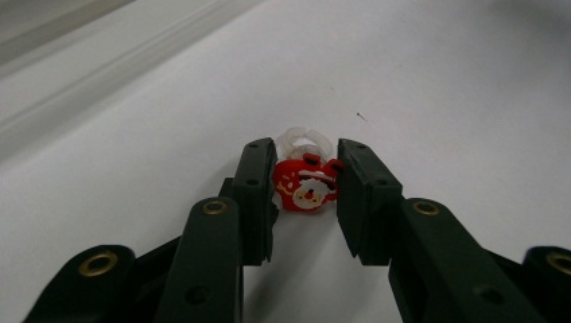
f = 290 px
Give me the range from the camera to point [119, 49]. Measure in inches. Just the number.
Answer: 5.1
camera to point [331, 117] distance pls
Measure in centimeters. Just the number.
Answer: 13.1
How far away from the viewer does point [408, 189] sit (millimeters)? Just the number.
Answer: 122
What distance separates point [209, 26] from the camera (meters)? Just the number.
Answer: 0.145
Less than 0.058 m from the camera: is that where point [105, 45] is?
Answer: no
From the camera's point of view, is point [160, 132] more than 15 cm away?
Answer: no
